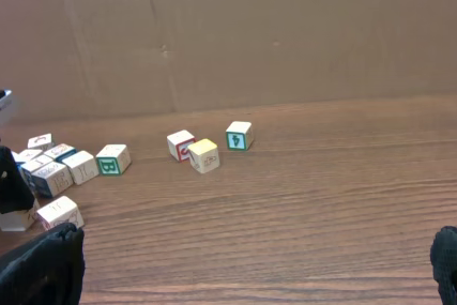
- Approach-axis distance from fingertips to the green-edged cube seen at 240,131, please. Tell me briefly.
- The green-edged cube seen at 240,131: 36.4 centimetres.
- Approach-axis distance from fingertips to the pale cube seen at 80,163, please. Tell me briefly.
- The pale cube seen at 80,163: 30.8 centimetres.
- Is the pale cube seen at 80,163 on the left or right of the gripper as seen in the photo? Tell me briefly.
- left
- On which side, left or right, of the fingers is the green-edged cube seen at 240,131? Tell me briefly.
- The green-edged cube seen at 240,131? left.
